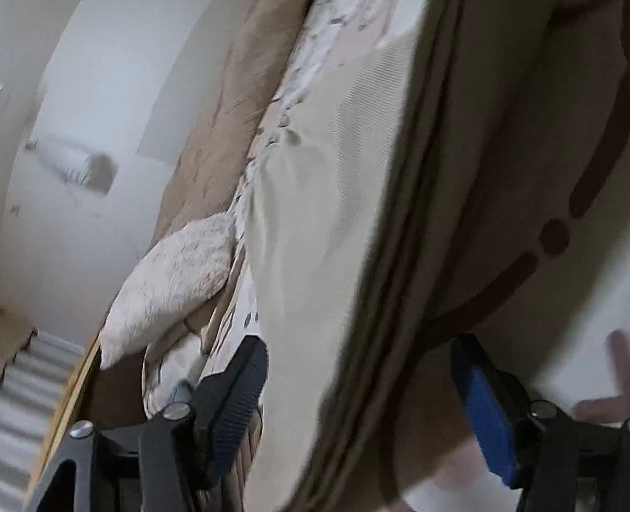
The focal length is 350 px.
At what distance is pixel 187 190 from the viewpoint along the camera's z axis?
1.094 m

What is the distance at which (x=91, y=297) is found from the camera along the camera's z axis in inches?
49.30

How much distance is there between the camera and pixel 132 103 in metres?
1.137

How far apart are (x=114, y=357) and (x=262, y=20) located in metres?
1.046

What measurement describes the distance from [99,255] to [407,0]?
1.385m

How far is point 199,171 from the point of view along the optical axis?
1063 mm

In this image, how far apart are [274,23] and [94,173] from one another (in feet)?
2.718

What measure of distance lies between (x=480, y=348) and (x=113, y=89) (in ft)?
4.868

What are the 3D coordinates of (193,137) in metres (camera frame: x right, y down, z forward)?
(-0.444, -0.416, 1.145)

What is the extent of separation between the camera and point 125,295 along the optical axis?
2.304ft

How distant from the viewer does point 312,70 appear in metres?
0.624

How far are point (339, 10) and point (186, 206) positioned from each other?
72.5cm

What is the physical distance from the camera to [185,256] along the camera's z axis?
2.314 ft

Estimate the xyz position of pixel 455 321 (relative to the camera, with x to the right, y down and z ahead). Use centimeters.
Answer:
(5.2, 2.5, 12.1)

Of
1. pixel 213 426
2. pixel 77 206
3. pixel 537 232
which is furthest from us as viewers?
pixel 77 206

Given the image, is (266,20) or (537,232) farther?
(266,20)

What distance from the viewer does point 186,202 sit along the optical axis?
3.502ft

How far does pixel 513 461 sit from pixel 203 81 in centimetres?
143.2

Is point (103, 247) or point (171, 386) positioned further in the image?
point (103, 247)

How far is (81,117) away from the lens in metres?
1.079

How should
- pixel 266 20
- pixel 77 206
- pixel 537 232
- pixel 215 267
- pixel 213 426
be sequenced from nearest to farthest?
pixel 213 426
pixel 537 232
pixel 215 267
pixel 266 20
pixel 77 206

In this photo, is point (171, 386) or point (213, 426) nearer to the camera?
point (213, 426)

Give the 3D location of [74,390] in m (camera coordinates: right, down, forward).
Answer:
(-0.604, 0.326, 0.663)
